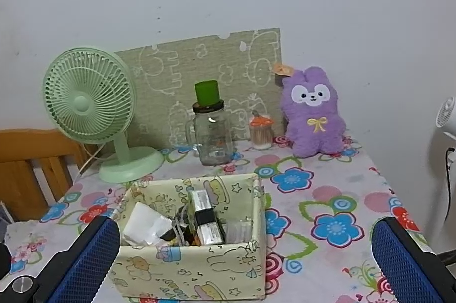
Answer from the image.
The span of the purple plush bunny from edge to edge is 0.119 m.
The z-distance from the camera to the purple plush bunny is 0.674 m.
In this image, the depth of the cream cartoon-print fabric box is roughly 0.309 m.
